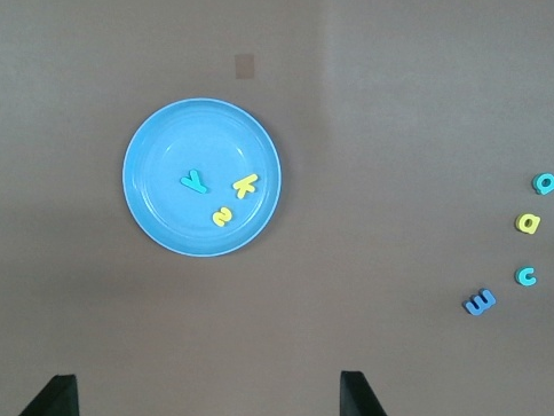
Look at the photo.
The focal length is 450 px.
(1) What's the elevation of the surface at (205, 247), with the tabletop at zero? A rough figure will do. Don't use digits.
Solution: fifteen millimetres
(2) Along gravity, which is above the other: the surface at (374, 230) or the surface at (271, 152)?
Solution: the surface at (271, 152)
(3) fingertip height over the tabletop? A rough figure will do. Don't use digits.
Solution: four hundred twenty-four millimetres
